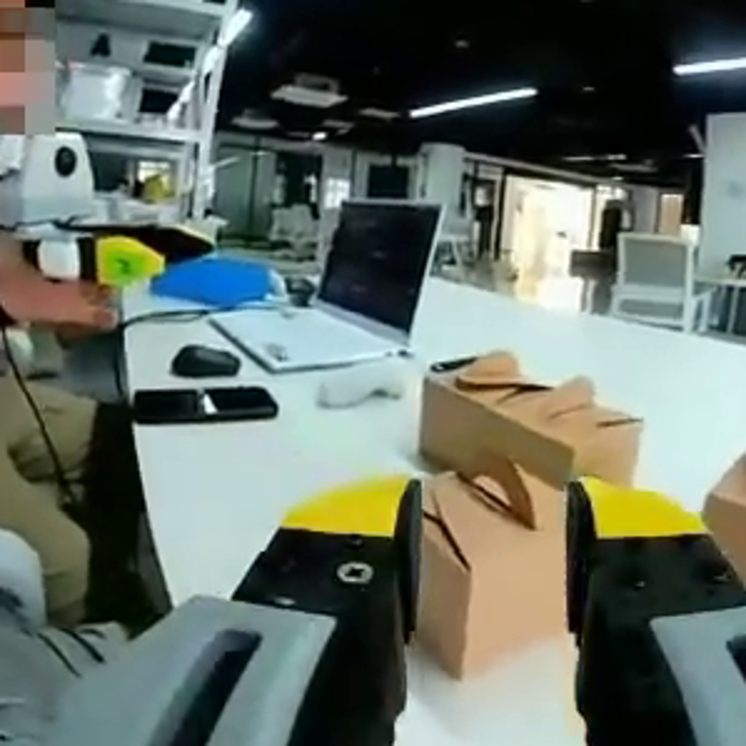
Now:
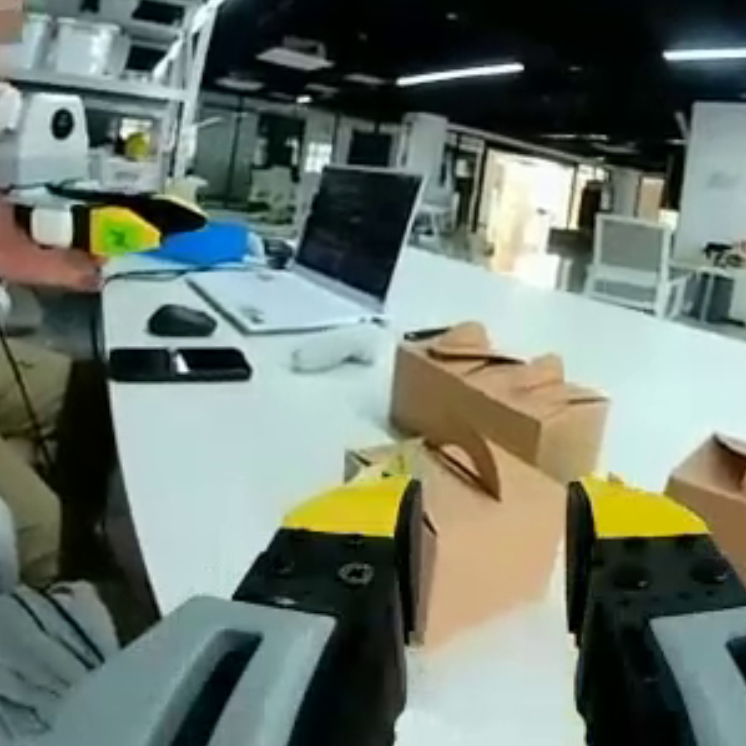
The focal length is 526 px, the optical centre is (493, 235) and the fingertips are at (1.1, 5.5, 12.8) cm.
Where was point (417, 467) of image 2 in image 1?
[449, 499]
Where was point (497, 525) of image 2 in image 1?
[533, 554]
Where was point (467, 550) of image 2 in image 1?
[502, 580]
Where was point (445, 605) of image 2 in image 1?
[481, 636]
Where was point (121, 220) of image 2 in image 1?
[126, 249]
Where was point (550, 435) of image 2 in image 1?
[583, 460]
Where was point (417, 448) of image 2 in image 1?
[449, 481]
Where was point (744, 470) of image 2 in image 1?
out of view
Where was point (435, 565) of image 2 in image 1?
[469, 595]
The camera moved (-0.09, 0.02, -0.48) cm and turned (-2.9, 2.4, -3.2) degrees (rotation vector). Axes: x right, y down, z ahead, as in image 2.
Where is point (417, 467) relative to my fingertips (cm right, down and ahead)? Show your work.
Same point in image 1: (449, 499)
Lens distortion: too large to triangulate
Depth ≈ 26.9 cm
Right of the camera ≈ -4.2 cm
Down from the camera ≈ 12.9 cm
Offset = (right, down, depth) − fingertips = (-4.2, 12.9, 26.9) − (1.1, 5.5, 12.8) = (-5.3, 7.4, 14.1) cm
Would closing now pinch that exact spot? no
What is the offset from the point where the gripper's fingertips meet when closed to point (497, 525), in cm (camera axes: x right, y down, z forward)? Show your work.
Same point in image 1: (533, 554)
Lens distortion: too large to triangulate
Depth ≈ 23.4 cm
Right of the camera ≈ 0.2 cm
Down from the camera ≈ 14.5 cm
Offset = (right, down, depth) − fingertips = (0.2, 14.5, 23.4) − (1.1, 5.5, 12.8) = (-0.9, 9.0, 10.6) cm
Would closing now pinch that exact spot? no
